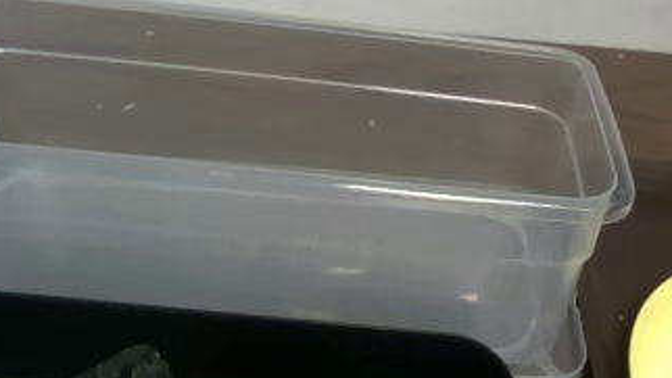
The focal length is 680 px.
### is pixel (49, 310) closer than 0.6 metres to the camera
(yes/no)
yes

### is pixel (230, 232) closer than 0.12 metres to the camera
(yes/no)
no

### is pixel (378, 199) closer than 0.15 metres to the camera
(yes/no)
no

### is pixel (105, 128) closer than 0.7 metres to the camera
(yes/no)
yes

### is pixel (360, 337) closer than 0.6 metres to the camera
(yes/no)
yes

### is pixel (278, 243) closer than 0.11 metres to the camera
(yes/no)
no

